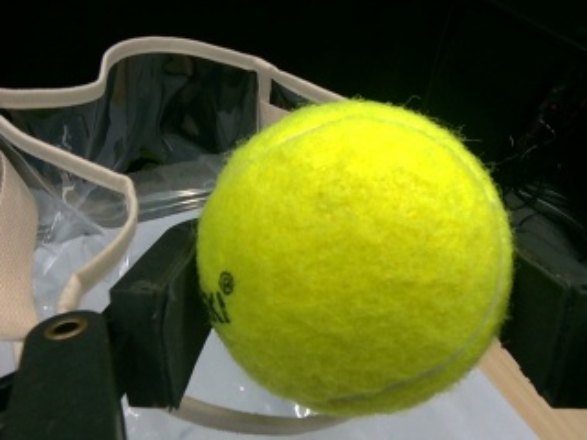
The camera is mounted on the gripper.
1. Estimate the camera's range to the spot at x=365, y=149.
6.6 cm from the camera.
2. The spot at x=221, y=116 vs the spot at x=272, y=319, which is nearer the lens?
That would be the spot at x=272, y=319.
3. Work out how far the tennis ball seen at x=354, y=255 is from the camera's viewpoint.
Close to 6.3 cm.
